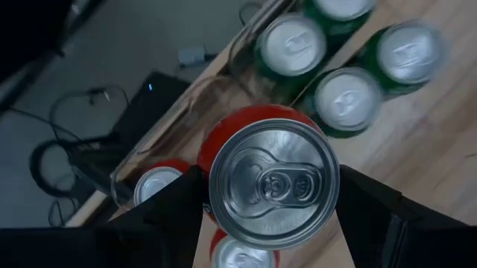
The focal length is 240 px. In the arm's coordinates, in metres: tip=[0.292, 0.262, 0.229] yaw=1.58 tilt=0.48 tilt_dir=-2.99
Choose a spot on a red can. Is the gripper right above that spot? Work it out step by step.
Red can: at (273, 184)
Going straight down, the gripper lands at: (262, 178)
Error right in the image: about 0.005 m
Error up in the image: about -0.002 m
Image right, in the arm's axes = (cos(yaw), sin(yaw)) = (cos(1.58), sin(1.58)) = (-0.009, 1.000)
Image up, in the arm's axes = (-sin(yaw), cos(yaw)) = (-1.000, -0.009)
Move = error right * image right + error up * image up = 0.005 * (-0.009, 1.000) + (-0.002) * (-1.000, -0.009) = (0.002, 0.005) m
Target = tip + move = (0.292, 0.262) + (0.002, 0.005) = (0.294, 0.267) m
Length of the move = sqrt(0.002^2 + 0.005^2) = 0.005 m
Lined up (within 0.02 m)? 0.005 < 0.02, so yes
